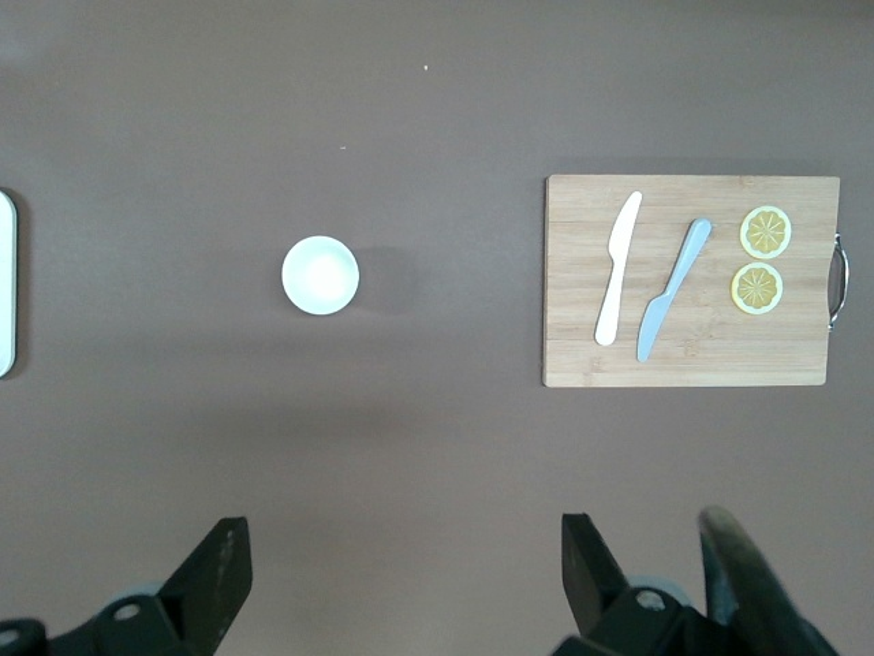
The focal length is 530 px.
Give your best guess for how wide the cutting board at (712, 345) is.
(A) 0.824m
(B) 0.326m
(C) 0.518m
B
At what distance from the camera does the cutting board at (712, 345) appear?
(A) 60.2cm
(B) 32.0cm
A
